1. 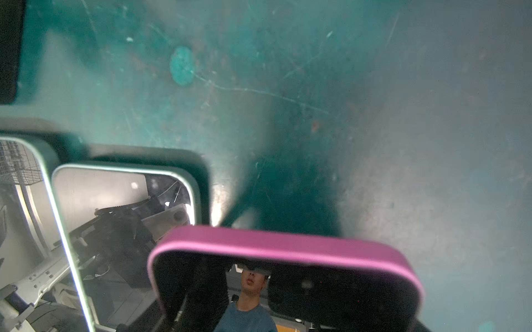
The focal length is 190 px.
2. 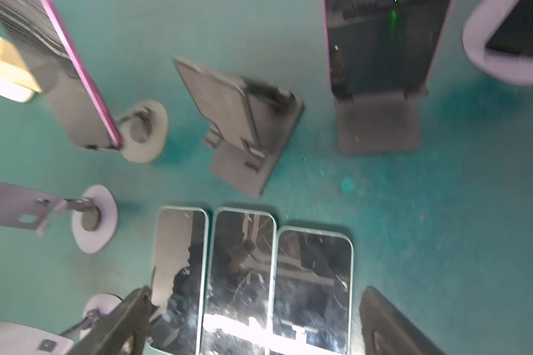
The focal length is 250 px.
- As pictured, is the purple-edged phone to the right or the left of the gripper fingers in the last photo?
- Left.
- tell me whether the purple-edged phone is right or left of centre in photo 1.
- Right.
